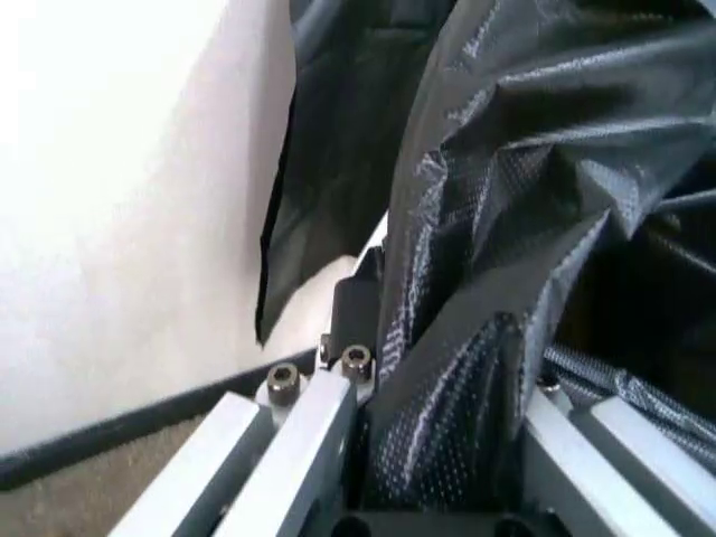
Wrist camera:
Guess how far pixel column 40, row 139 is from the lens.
23.2cm
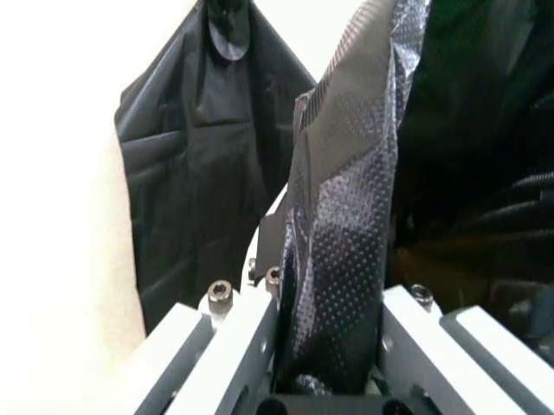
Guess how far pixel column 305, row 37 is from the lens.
41.5cm
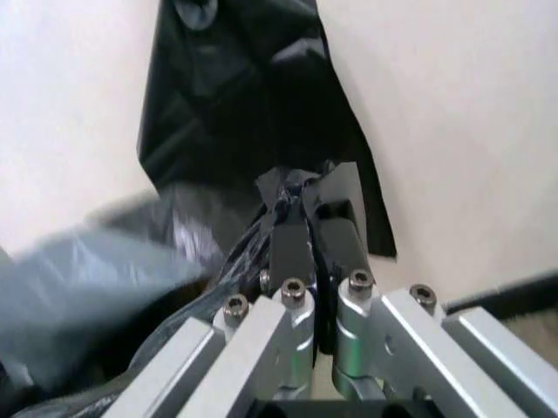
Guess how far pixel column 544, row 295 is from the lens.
43.8cm
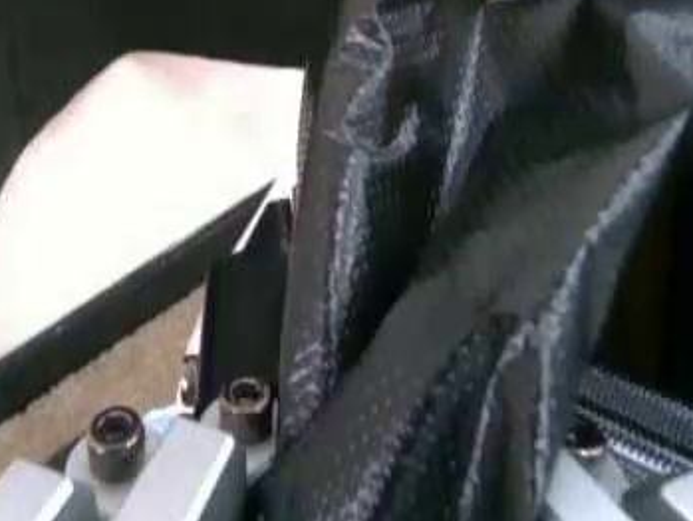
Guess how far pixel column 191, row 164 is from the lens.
50.5cm
